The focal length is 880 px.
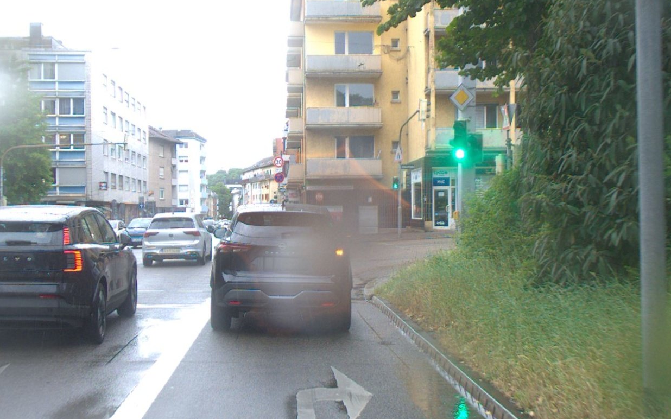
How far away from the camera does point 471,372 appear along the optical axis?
7970 mm

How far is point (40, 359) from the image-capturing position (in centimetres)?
898

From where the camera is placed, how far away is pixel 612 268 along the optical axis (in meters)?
8.78

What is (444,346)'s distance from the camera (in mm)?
9480

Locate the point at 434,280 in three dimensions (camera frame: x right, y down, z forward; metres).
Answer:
(1.39, 0.96, 12.40)

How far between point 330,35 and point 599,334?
4715cm

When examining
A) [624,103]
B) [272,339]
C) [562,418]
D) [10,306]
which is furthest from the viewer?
[272,339]

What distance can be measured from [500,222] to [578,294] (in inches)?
178

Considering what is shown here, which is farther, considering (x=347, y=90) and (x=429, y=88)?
(x=347, y=90)

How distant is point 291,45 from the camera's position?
59.0 metres

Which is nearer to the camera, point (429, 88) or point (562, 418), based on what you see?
point (562, 418)

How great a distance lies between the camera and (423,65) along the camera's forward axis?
4660cm

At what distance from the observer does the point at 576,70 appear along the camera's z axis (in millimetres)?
9078

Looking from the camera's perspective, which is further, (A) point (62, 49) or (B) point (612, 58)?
(A) point (62, 49)

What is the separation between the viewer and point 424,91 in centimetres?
4677

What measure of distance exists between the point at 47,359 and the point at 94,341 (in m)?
0.56

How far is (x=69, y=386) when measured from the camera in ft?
24.9

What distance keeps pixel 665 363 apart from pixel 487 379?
9.39ft

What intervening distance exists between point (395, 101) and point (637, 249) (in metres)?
44.4

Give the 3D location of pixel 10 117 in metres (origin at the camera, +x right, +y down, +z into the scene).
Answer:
(-21.73, -5.86, 57.76)

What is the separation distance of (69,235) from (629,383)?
19.7ft

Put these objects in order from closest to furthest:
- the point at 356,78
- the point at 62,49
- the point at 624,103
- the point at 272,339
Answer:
the point at 624,103 → the point at 272,339 → the point at 356,78 → the point at 62,49

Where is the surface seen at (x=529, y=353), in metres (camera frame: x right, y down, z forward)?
(1.57, 1.11, 7.19)
